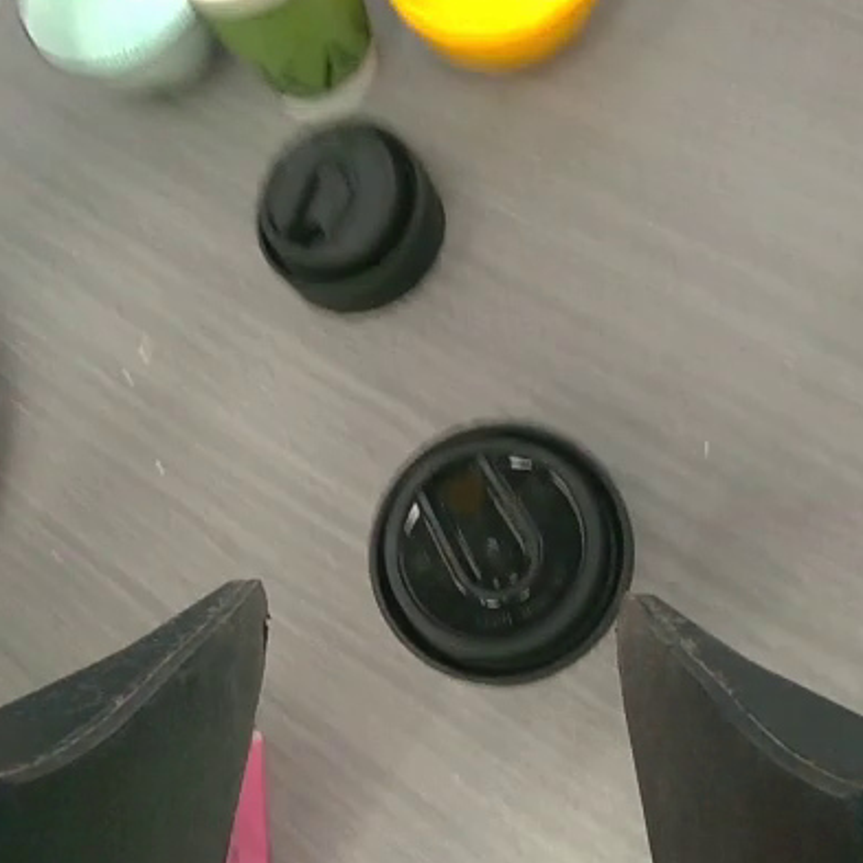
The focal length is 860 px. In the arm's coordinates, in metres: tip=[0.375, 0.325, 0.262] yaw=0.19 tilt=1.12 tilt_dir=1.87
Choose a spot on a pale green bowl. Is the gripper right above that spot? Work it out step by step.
Pale green bowl: pixel (135, 38)
Going straight down, the gripper lands at: (536, 659)
Error right in the picture ~ -0.214 m
Error up in the picture ~ 0.330 m
Picture right, in the arm's axes = (cos(yaw), sin(yaw)) = (cos(0.19), sin(0.19)) = (0.982, 0.189)
Picture up, in the arm's axes = (-sin(yaw), cos(yaw)) = (-0.189, 0.982)
Move = error right * picture right + error up * picture up = -0.214 * (0.982, 0.189) + 0.330 * (-0.189, 0.982) = (-0.273, 0.284) m
Target = tip + move = (0.375, 0.325) + (-0.273, 0.284) = (0.102, 0.609) m
Length of the move = sqrt((-0.273)**2 + 0.284**2) = 0.394 m
Lined up (within 0.02 m)? 0.394 >= 0.02, so no
